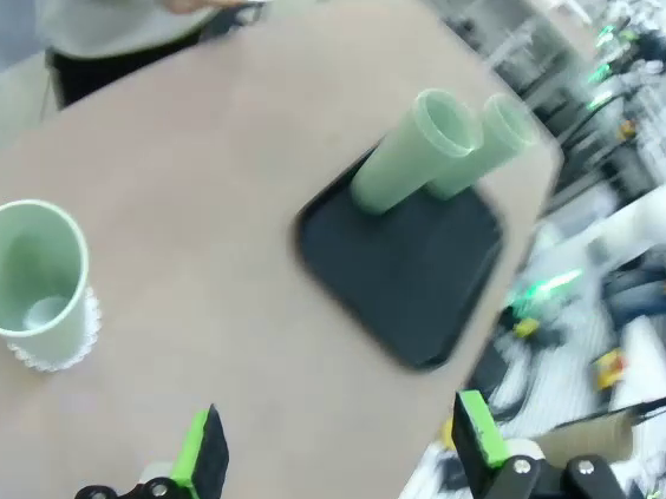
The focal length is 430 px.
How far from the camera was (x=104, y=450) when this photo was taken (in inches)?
12.40

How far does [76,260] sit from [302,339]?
0.257m

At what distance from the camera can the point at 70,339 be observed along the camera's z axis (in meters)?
0.268

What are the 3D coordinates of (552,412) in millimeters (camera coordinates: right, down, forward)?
(479, 353, 806)

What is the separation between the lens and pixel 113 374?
348 millimetres

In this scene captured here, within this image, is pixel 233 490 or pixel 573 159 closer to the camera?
pixel 233 490

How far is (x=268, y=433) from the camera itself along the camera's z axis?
39.4cm

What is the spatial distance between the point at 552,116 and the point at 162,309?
240.2 centimetres

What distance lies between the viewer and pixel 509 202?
741mm

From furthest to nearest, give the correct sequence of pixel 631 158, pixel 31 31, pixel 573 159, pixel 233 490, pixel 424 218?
pixel 573 159
pixel 631 158
pixel 31 31
pixel 424 218
pixel 233 490

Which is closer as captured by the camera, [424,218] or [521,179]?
[424,218]

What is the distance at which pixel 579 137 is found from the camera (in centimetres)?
208.1

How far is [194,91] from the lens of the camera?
1.687 feet

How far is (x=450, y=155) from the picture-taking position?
1.444 ft

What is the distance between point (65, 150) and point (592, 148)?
8.463ft

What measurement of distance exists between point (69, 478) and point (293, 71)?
59.4 centimetres

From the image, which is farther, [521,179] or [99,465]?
[521,179]

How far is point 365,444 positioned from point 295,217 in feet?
0.898

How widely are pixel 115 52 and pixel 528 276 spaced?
3.106 ft

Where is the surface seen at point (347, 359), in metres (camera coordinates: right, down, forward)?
(0.016, 0.123, 0.469)

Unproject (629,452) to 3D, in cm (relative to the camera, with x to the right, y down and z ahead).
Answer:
(47.2, 31.8, 50.9)

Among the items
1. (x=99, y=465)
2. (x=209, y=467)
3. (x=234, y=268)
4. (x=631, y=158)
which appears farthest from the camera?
(x=631, y=158)

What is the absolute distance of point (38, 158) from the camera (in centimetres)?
38.6
